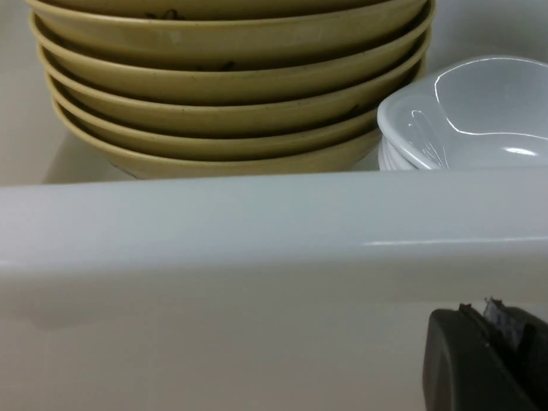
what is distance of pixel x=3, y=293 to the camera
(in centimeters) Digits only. 12.6
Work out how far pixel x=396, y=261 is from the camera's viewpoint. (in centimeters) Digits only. 12.2
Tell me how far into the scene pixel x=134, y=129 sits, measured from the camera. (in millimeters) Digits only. 270
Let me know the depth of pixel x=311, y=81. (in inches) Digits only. 9.7
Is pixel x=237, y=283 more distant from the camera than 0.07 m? Yes.
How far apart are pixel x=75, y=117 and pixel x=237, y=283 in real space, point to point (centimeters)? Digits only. 21.2
